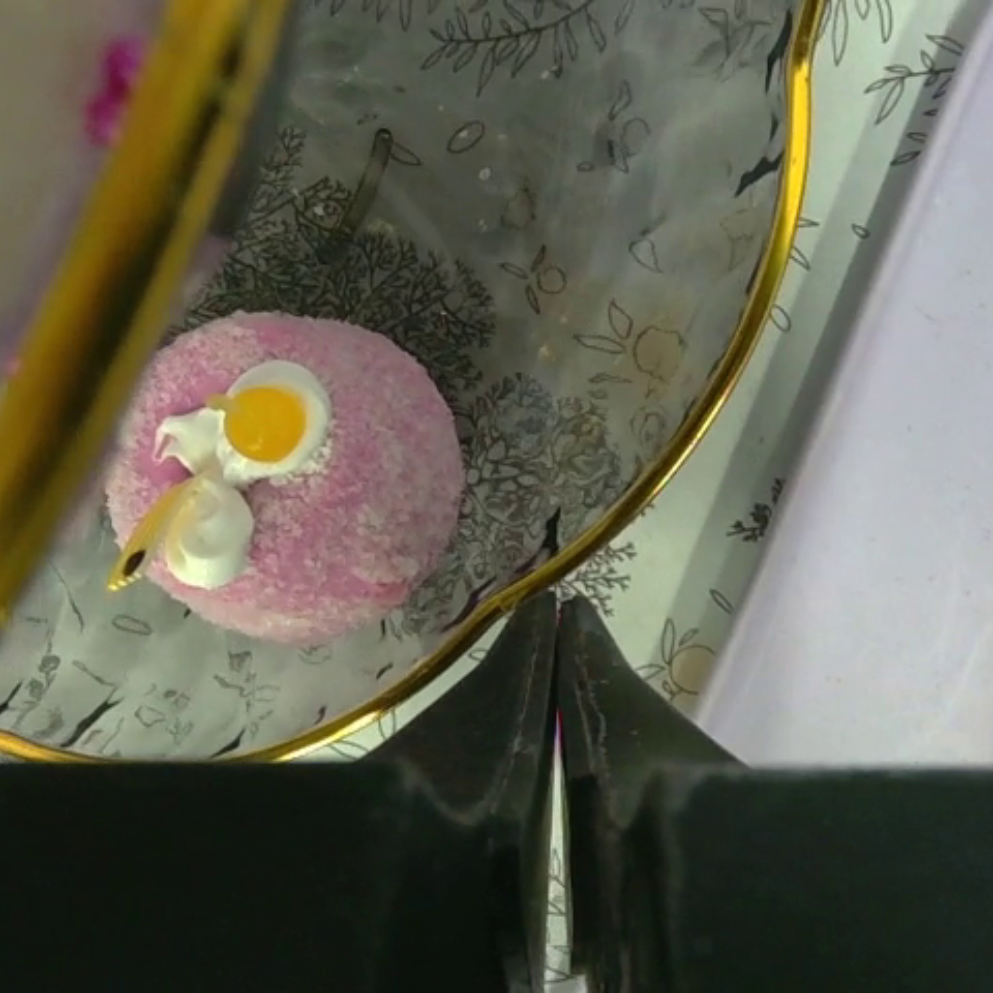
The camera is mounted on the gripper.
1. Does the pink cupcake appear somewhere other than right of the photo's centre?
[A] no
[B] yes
B
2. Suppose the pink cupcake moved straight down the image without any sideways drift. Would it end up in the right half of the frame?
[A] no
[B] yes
A
